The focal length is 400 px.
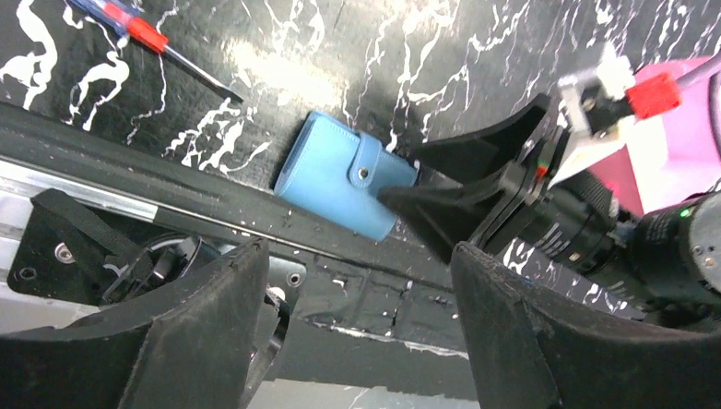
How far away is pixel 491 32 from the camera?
0.387 metres

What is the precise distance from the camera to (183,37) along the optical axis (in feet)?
0.923

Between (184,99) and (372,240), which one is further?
(372,240)

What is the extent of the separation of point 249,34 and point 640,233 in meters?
0.299

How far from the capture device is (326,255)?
368 mm

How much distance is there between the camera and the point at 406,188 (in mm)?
303

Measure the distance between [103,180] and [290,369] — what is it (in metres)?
0.223

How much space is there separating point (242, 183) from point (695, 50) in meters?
0.619

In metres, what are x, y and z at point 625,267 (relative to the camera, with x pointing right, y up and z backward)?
(0.170, -0.040, -0.252)

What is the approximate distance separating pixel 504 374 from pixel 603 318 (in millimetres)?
28

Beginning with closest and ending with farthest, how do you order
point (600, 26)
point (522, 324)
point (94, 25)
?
1. point (522, 324)
2. point (94, 25)
3. point (600, 26)

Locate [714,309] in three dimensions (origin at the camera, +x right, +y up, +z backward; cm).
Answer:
(20.2, -6.0, -22.3)

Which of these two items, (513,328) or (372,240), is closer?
(513,328)

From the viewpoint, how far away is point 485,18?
38.1 centimetres

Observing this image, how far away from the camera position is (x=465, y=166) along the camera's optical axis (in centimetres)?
33.9

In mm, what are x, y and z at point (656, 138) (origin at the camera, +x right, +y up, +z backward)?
(398, 88, -524)

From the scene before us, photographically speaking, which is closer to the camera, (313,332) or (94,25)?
(94,25)

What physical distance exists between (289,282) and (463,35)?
28.0cm

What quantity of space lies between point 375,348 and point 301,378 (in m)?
0.078

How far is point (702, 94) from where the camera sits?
0.463m

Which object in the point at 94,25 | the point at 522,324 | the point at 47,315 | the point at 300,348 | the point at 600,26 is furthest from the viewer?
the point at 600,26

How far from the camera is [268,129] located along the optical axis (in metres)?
0.318

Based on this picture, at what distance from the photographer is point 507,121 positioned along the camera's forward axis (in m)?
0.299
